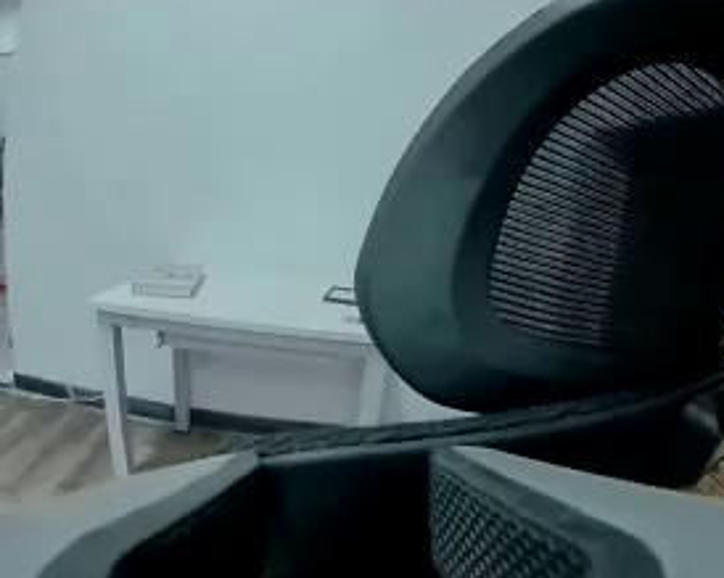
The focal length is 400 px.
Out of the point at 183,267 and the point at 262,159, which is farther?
the point at 262,159

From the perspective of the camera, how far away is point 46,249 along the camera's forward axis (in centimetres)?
149.1

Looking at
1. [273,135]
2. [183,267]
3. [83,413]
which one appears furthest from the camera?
[83,413]

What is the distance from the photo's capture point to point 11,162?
138.9 cm

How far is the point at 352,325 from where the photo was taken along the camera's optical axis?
1.03 m

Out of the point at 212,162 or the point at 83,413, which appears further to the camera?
the point at 83,413

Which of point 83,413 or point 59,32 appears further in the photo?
point 83,413

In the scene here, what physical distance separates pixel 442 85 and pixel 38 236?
6.084 ft

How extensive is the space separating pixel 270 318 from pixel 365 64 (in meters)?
1.03

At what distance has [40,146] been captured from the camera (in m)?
1.38

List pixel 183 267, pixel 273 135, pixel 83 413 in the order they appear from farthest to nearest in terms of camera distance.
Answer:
pixel 83 413, pixel 273 135, pixel 183 267

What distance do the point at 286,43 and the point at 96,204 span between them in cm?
102.6

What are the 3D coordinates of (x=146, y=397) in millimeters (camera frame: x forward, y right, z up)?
(1654, -969, -505)

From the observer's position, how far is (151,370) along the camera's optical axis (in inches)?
63.82

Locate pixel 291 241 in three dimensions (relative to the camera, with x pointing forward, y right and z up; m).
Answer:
(1.530, -0.273, 0.185)

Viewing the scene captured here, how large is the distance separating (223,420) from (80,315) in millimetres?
807

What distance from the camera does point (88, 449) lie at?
1402 millimetres

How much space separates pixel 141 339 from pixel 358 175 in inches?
45.23

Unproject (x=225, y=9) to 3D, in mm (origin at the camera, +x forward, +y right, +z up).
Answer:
(1297, -527, 1093)

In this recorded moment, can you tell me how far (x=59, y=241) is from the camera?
1.49 meters

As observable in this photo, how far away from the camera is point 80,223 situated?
1.47 meters

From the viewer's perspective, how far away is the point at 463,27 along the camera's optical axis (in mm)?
1358

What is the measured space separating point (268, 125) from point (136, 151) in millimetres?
560
